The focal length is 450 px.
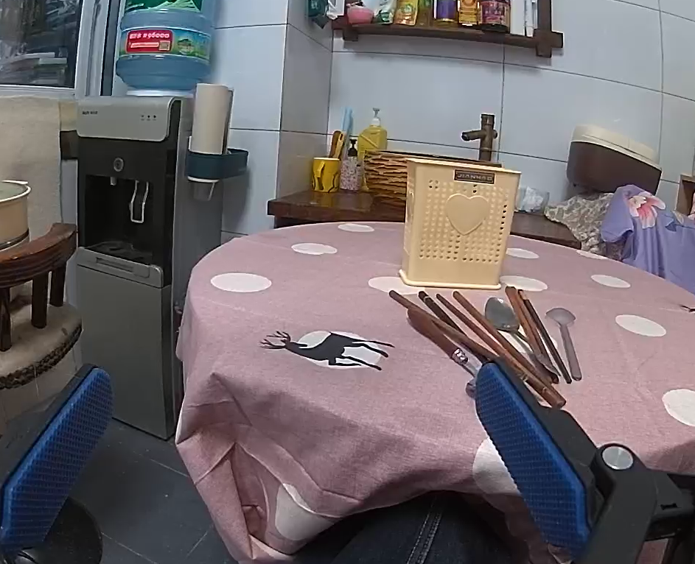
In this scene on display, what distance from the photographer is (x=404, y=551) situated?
0.843 ft

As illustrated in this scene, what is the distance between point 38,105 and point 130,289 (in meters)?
0.531

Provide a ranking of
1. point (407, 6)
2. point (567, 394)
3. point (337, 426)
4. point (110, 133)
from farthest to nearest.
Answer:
point (407, 6), point (110, 133), point (567, 394), point (337, 426)

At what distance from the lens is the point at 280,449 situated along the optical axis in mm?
324

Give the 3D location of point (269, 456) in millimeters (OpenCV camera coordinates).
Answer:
(-58, 138, 333)

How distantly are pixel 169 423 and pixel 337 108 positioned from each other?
114.0 centimetres

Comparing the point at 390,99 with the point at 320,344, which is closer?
the point at 320,344

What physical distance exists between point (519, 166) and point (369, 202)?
557 millimetres

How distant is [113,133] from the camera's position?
0.937 m

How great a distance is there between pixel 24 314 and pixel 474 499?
0.613 meters

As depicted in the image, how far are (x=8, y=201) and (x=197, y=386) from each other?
416mm

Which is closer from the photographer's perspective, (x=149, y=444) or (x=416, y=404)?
(x=416, y=404)

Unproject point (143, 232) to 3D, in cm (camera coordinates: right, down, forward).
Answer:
(-49.8, -11.6, 102.3)

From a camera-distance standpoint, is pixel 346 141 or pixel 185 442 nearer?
pixel 185 442

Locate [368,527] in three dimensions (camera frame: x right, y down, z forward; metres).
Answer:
(0.020, 0.179, 0.295)

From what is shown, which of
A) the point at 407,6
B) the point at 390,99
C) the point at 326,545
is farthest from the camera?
the point at 390,99

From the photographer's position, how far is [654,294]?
0.586 meters

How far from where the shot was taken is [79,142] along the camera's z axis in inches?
38.58

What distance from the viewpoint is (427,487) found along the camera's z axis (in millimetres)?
269

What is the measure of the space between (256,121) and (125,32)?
1.419 ft

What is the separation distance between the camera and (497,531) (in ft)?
0.911

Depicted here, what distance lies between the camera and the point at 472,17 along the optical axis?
3.897ft

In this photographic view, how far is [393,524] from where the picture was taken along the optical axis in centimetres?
28.6
